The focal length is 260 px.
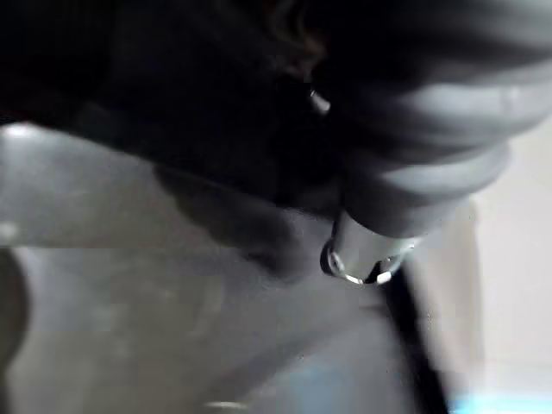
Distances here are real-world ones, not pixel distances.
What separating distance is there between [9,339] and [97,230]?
0.03 m

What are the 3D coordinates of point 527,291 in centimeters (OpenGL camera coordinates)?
(45.3, -14.1, -48.3)

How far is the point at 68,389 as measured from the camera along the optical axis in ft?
0.26

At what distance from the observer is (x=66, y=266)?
0.07 metres

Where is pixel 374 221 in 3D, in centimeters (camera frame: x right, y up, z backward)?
(2.7, -0.2, -7.7)

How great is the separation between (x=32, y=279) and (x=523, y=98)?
4.80 inches

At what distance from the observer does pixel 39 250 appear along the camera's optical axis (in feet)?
0.23

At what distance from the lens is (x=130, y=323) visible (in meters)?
0.09

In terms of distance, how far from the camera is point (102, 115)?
8.2cm

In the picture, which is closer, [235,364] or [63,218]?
[63,218]

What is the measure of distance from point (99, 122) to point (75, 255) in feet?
0.14

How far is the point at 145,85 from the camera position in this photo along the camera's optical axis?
0.10 meters

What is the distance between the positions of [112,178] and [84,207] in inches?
0.47

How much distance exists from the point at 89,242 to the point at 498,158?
0.385 ft

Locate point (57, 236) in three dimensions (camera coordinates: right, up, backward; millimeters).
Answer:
(-64, -6, -74)

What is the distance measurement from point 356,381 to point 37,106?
18.3cm

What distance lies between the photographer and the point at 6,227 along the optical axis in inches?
2.69

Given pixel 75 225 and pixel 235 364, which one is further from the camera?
pixel 235 364

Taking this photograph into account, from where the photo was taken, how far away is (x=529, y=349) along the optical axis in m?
0.46

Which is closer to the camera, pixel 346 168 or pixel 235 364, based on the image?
pixel 346 168

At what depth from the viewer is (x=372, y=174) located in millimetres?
64
